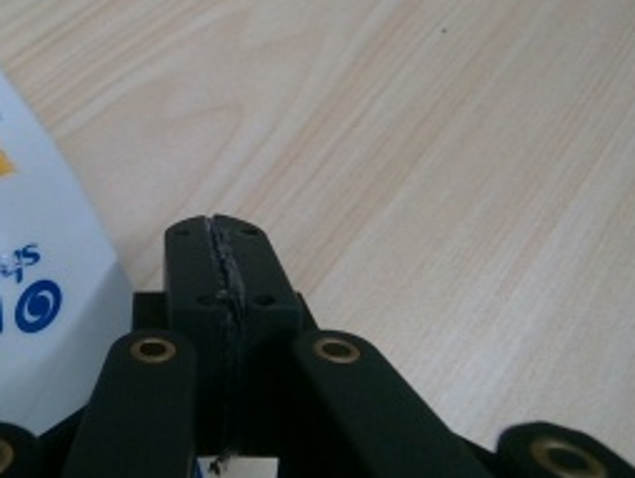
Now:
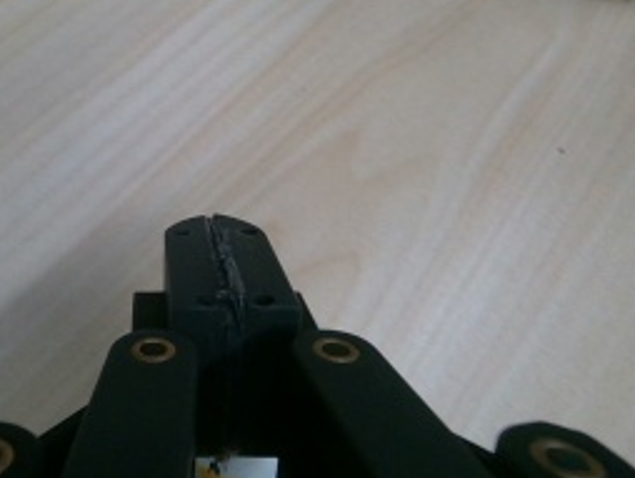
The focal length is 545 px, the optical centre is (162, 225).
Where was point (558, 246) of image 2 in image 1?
[441, 105]
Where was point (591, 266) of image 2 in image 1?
[474, 122]
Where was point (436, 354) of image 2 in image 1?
[317, 187]
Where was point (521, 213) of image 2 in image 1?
[404, 78]
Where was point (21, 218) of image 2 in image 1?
out of view
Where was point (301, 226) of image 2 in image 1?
[189, 82]
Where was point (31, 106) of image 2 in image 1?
out of view
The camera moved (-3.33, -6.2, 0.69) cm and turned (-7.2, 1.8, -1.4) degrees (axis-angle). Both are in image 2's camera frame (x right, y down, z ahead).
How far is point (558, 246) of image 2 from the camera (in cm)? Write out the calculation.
Match in image 1: (441, 105)
Lens distortion: small
With the camera's turn undone = (441, 105) rotated by (7.2, -1.8, 1.4) degrees = (433, 40)
Shift in y = 40 − 246 = -206 px
Pixels from centre = 40 − 225 = -185 px
Depth = (focal length × move down − pixels from centre × move ahead) ÷ shift = (545 × (-6.2) − (-185) × 0.69) ÷ (-206) = (-3379 − (-127.65)) ÷ (-206) = -3251.35 ÷ (-206) = 15.8 cm
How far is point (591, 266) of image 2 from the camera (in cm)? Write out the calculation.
Match in image 1: (474, 122)
Lens distortion: small
With the camera's turn undone = (474, 122) rotated by (7.2, -1.8, 1.4) degrees = (464, 59)
Shift in y = 59 − 266 = -207 px
Pixels from centre = 59 − 225 = -166 px
Depth = (focal length × move down − pixels from centre × move ahead) ÷ shift = (545 × (-6.2) − (-166) × 0.69) ÷ (-207) = (-3379 − (-114.54)) ÷ (-207) = -3264.46 ÷ (-207) = 15.8 cm
